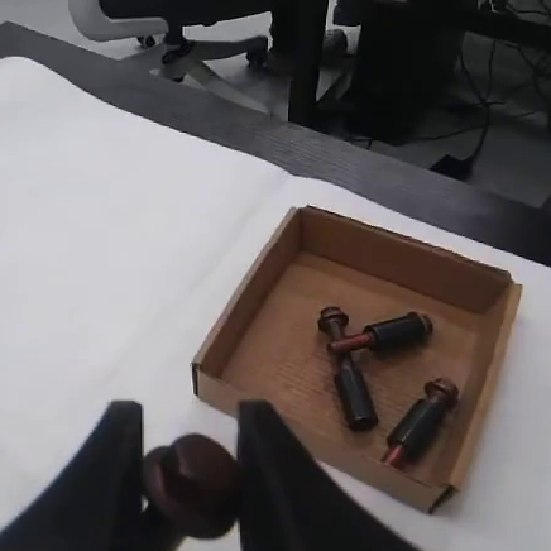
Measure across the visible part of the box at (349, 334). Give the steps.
Actual span ≈ 15.7 cm
Edge pixels: (242, 281), (489, 404)
Apparent span = √((489 - 242)² + (404 - 281)²) = 276 px
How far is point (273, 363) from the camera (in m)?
0.408
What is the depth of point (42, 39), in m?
0.686
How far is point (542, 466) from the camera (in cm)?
36.1
